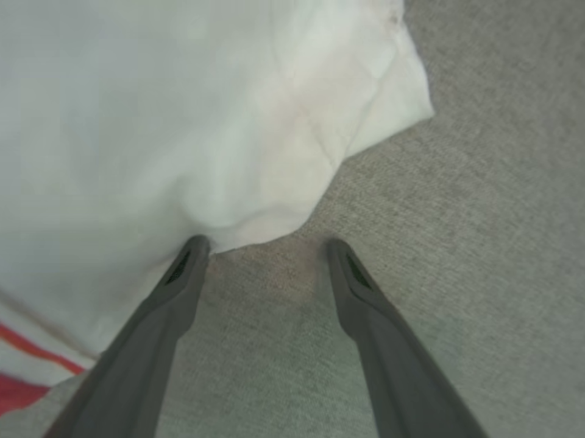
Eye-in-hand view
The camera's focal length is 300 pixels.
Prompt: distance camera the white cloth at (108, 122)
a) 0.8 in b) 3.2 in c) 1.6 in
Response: b

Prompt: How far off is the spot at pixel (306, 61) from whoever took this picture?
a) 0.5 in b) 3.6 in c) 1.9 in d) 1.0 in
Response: b

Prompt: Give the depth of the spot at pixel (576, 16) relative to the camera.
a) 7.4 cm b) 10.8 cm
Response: b

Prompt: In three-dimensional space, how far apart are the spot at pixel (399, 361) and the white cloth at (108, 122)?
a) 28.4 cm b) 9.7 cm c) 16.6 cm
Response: b

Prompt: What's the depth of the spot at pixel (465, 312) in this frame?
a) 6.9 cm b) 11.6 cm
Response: b

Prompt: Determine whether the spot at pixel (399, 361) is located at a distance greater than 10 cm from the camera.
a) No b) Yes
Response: a

